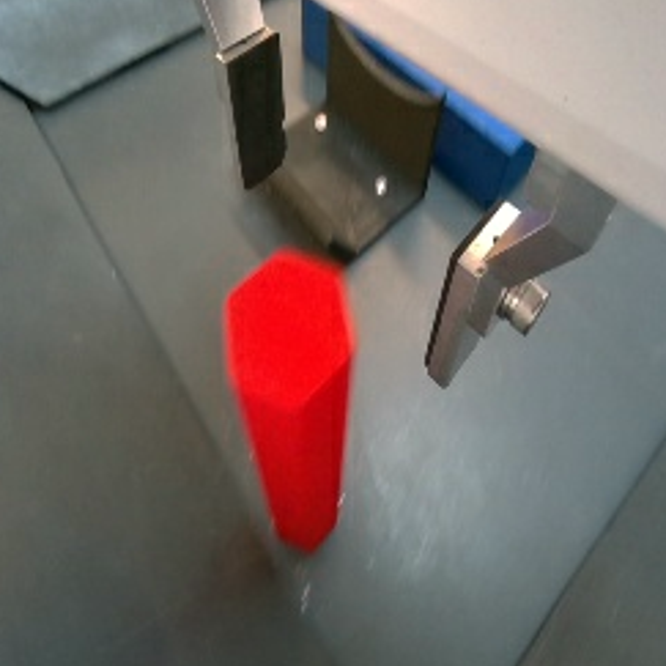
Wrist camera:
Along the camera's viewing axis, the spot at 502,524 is 9.9 inches out.
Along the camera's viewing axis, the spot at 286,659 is 7.8 inches out.
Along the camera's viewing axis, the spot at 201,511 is 8.7 inches out.
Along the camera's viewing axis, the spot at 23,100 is 14.9 inches out.
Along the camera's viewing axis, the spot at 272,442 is 5.4 inches out.
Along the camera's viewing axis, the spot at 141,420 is 9.2 inches out.
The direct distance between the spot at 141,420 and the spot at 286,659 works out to 4.7 inches.
